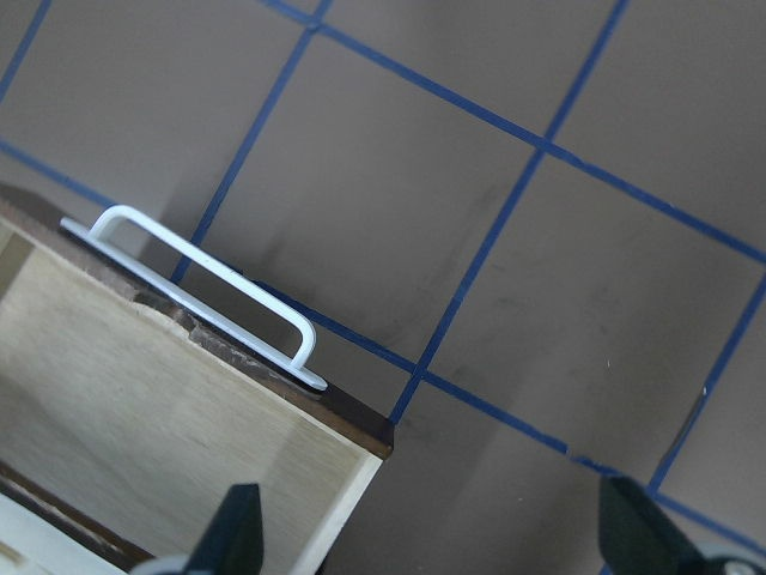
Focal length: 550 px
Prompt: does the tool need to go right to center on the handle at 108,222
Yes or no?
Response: No

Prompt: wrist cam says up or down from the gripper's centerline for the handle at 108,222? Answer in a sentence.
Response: It's up.

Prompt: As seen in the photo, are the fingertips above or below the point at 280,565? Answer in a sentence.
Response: The fingertips appear above the point at 280,565 in the photo.

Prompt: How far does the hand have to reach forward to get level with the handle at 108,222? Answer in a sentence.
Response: I'd say 21.9 cm.

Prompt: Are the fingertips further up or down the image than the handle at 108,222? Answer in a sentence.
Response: In the image, the fingertips appear further down.

